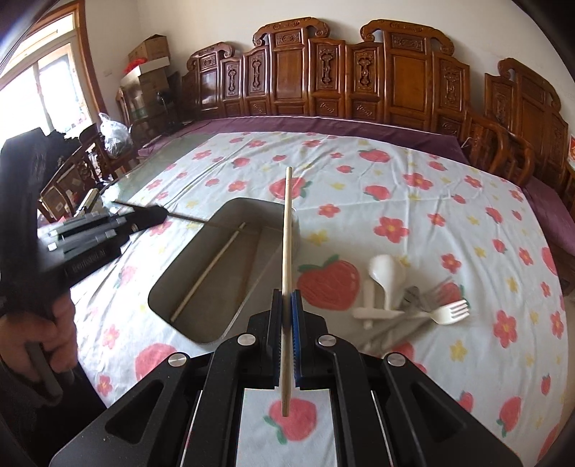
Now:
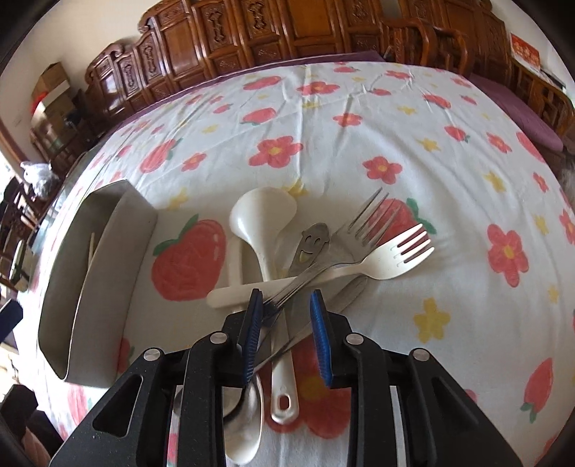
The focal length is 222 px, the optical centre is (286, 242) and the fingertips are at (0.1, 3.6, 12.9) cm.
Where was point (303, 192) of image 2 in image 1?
[408, 264]
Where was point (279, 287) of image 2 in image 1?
[392, 315]
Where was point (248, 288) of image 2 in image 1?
[377, 311]
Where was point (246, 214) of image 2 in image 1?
[382, 270]
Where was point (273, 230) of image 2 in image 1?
[395, 283]
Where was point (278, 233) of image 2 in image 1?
[397, 286]
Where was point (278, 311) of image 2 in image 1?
[390, 327]
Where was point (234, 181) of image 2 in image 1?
[364, 241]
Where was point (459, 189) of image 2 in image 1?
[488, 285]
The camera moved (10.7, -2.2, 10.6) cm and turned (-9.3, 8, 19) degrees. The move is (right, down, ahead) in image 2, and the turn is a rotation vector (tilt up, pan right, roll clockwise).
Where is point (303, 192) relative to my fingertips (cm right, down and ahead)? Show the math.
Match in image 1: (408, 264)
Lens distortion: too large to triangulate
Depth by eye ≈ 18.2 cm
Right of the camera = (x − centre x) × depth ÷ focal length = (303 − 286) × 18.2 ÷ 222 = 1.4 cm
Down from the camera = (y − centre y) × depth ÷ focal length = (192 − 242) × 18.2 ÷ 222 = -4.1 cm
From the fingertips = (right, down, depth) − fingertips = (1.4, -4.1, 18.2) − (0.1, 3.6, 12.9) = (1.3, -7.7, 5.3) cm
Is that point where the fingertips would close? no
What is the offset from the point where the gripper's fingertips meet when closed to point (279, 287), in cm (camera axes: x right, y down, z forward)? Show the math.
Match in image 1: (392, 315)
Lens distortion: too large to triangulate
Depth by eye ≈ 13.5 cm
Right of the camera = (x − centre x) × depth ÷ focal length = (279 − 286) × 13.5 ÷ 222 = -0.4 cm
Down from the camera = (y − centre y) × depth ÷ focal length = (287 − 242) × 13.5 ÷ 222 = 2.7 cm
From the fingertips = (right, down, depth) − fingertips = (-0.4, 2.7, 13.5) − (0.1, 3.6, 12.9) = (-0.5, -0.9, 0.6) cm
Is that point where the fingertips would close? maybe
